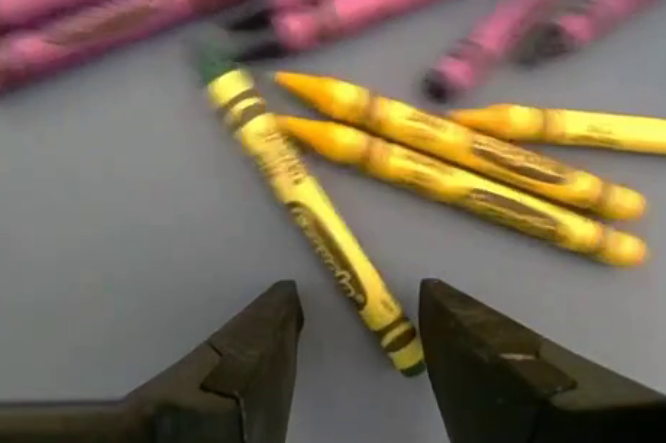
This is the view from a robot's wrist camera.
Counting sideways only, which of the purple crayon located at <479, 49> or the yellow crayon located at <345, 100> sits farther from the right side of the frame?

The yellow crayon.

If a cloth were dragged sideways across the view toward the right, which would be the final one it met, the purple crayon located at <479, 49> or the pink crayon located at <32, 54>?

The purple crayon.

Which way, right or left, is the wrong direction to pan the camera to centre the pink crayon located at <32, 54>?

Right.

